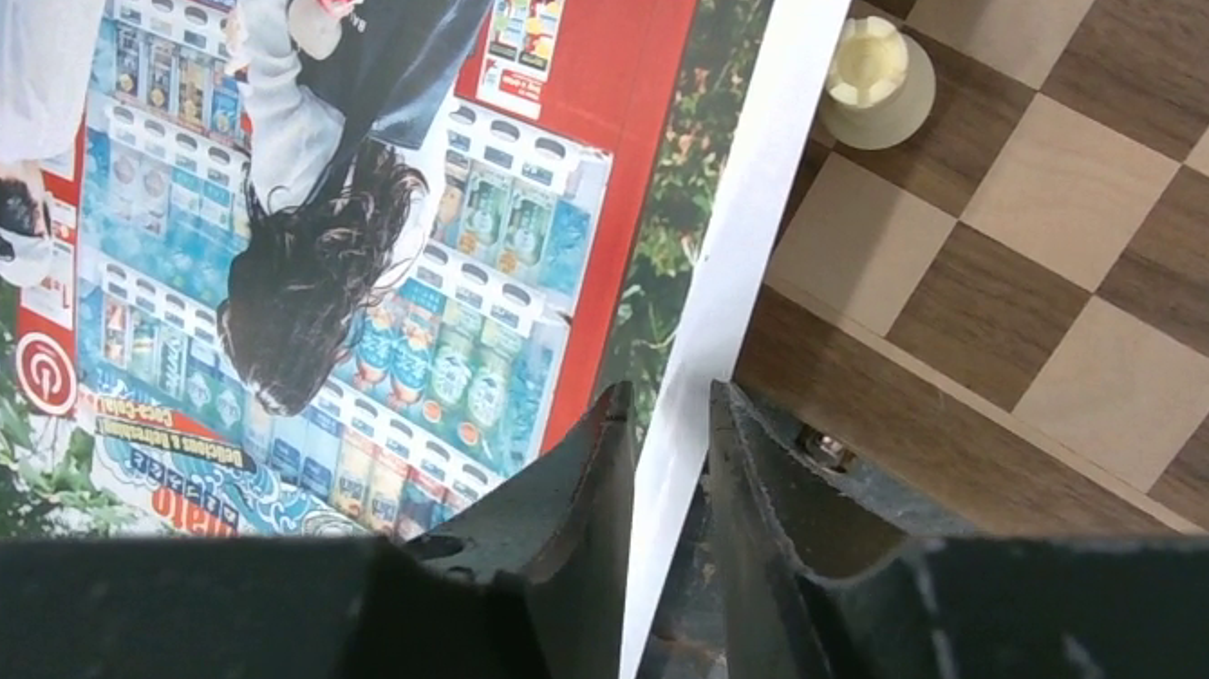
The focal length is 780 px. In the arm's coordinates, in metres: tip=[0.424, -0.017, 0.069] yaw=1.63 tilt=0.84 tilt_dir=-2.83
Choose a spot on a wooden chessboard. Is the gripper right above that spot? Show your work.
Wooden chessboard: at (1090, 197)
Going straight down, the gripper lands at: (684, 389)
Gap right in the picture ≈ 0.079 m
Gap up in the picture ≈ 0.039 m
Picture right, in the arm's axes = (cos(yaw), sin(yaw)) = (cos(1.63), sin(1.63)) = (-0.059, 0.998)
Picture up, in the arm's axes = (-sin(yaw), cos(yaw)) = (-0.998, -0.059)
Move = gap right · picture right + gap up · picture up = 0.079 · (-0.059, 0.998) + 0.039 · (-0.998, -0.059) = (-0.044, 0.077) m
Goal = tip + move = (0.424, -0.017) + (-0.044, 0.077) = (0.380, 0.060) m
Length of the move = √((-0.044)² + 0.077²) = 0.089 m
Lined up (within 0.02 m)? 0.089 ≥ 0.02, so no
